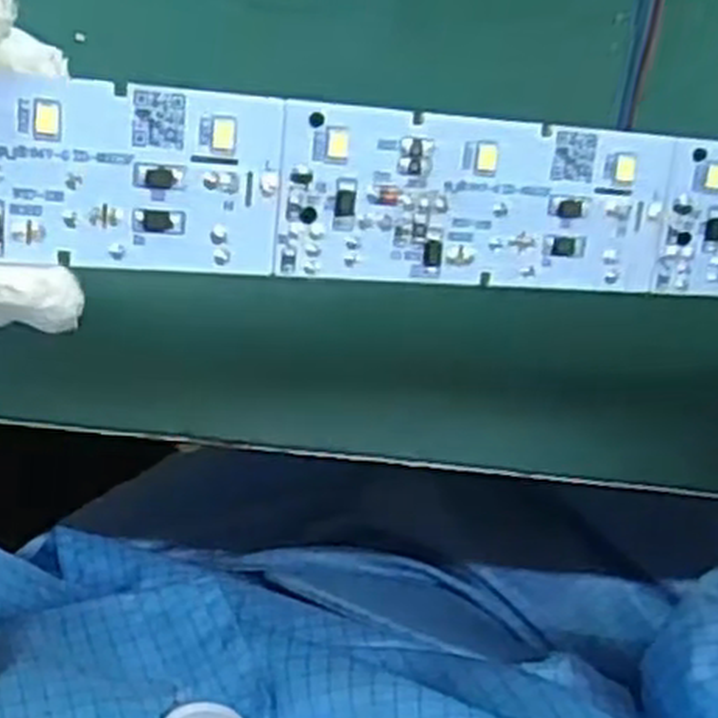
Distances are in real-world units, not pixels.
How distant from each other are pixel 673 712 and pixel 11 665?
0.17 meters

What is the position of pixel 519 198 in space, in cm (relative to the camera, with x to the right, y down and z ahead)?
(2.3, -2.4, 16.2)

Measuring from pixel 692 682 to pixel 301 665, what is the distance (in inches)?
3.80

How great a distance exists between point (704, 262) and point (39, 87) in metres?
0.11

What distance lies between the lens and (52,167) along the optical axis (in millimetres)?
133

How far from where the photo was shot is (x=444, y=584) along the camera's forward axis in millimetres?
389

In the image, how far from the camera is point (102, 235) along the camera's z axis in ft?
0.45

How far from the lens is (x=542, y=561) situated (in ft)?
1.36

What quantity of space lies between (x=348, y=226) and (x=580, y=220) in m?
0.04

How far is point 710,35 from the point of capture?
27.8cm

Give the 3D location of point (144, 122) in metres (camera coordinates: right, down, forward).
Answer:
(-0.029, -0.031, 0.137)

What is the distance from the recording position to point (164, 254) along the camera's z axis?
0.14 metres

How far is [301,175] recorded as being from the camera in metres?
0.15

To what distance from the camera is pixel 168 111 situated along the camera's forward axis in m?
0.14

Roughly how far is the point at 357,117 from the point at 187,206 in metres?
0.03

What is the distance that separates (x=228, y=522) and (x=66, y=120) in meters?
0.30

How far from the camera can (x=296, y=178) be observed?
0.15m

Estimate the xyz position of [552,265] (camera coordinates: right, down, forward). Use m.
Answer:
(0.029, -0.014, 0.166)
